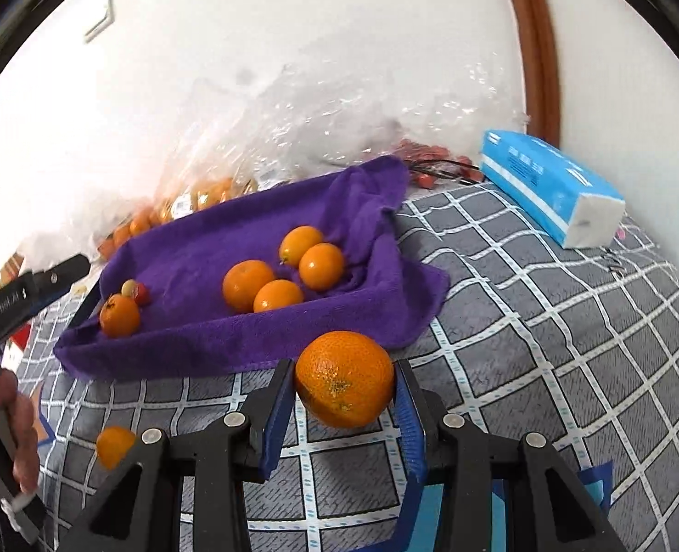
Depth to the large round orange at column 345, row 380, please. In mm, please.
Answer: Around 98 millimeters
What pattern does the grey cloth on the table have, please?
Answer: White crisscrossing grid lines
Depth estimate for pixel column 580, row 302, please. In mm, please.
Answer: Around 135 millimeters
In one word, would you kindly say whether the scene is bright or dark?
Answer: Bright
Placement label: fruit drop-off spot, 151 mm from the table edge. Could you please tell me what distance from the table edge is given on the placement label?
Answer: The label gives a distance of 151 mm from the table edge.
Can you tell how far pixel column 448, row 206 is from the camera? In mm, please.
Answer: Around 264 millimeters
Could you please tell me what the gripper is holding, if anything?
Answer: A round orange fruit
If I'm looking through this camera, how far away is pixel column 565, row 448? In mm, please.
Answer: Around 77 millimeters
